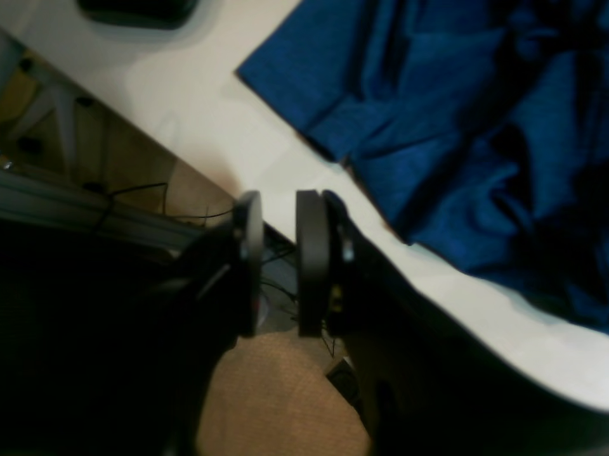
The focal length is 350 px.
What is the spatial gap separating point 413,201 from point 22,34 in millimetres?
352

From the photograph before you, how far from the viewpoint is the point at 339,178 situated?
196 millimetres

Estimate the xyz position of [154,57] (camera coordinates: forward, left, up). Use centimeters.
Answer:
(24.6, 11.0, 12.5)

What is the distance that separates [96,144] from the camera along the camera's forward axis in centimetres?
116.7

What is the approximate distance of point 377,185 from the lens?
179 mm

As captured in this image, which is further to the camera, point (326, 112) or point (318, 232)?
point (326, 112)

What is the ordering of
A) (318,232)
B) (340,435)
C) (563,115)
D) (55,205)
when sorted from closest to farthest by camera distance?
(318,232) < (563,115) < (55,205) < (340,435)

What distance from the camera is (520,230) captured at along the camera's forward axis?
16.2 cm

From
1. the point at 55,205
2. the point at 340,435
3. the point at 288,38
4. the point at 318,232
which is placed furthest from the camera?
the point at 340,435

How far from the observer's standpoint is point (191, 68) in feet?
0.780

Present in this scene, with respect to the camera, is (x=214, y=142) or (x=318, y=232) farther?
(x=214, y=142)

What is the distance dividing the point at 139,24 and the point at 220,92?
90 millimetres

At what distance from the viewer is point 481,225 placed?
0.161 meters

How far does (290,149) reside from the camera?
8.20 inches

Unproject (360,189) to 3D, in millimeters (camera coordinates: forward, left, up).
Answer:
(192, -30, 21)

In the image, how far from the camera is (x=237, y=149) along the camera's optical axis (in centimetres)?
21.8

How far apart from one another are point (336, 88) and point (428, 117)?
0.177 feet

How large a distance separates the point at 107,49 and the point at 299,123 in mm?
175

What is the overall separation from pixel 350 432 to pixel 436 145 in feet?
2.853

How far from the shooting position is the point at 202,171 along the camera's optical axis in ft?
0.729

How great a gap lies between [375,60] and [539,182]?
9.9 cm

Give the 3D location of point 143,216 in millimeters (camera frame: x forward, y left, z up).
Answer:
(588, 281, 20)

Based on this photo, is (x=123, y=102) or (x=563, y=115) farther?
(x=123, y=102)
